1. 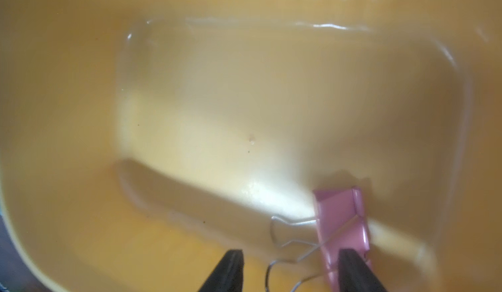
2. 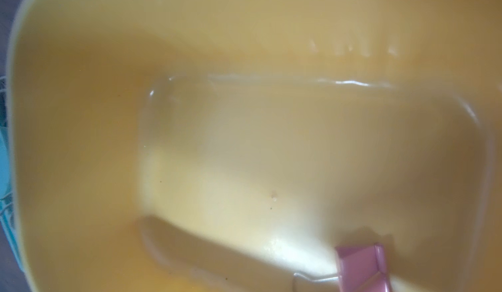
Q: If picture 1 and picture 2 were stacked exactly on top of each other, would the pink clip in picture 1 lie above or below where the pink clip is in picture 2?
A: Above.
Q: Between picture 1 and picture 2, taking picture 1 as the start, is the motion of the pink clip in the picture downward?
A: Yes.
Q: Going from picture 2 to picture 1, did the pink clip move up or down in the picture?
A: Up.
